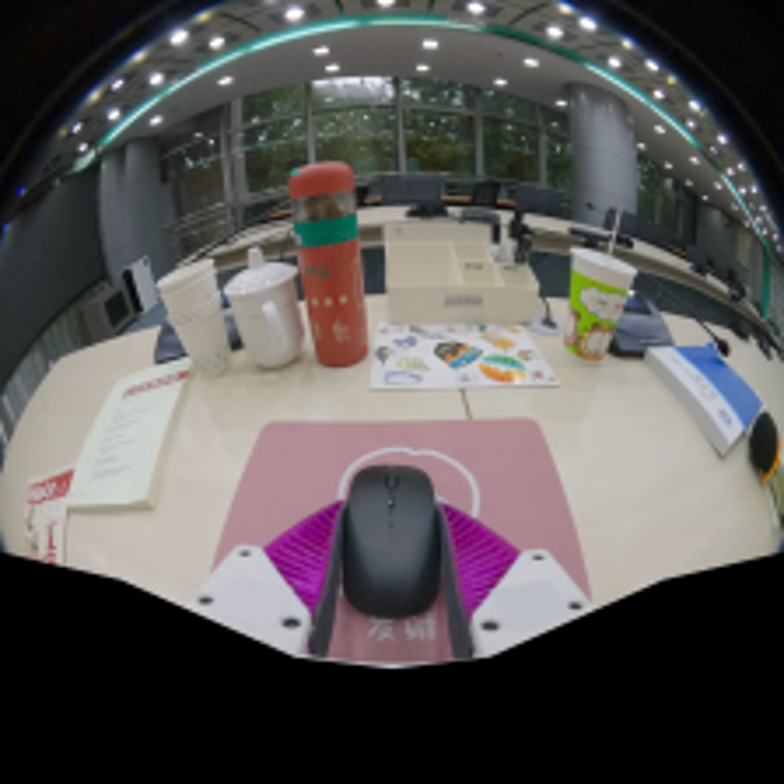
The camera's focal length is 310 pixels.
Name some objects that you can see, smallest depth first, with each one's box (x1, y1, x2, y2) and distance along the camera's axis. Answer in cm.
- pink mouse pad: [214, 420, 592, 665], 22.4 cm
- red thermos bottle: [290, 161, 368, 368], 23.9 cm
- green drink cup: [564, 248, 637, 364], 26.2 cm
- white paper cup: [158, 259, 214, 294], 28.2 cm
- white paper cup: [161, 273, 220, 315], 28.7 cm
- white ceramic mug: [224, 262, 304, 368], 28.9 cm
- white paper cup: [168, 294, 220, 326], 29.9 cm
- white paper cup: [175, 308, 231, 374], 32.1 cm
- sticker sheet: [371, 322, 560, 388], 36.3 cm
- beige storage box: [385, 220, 539, 326], 42.0 cm

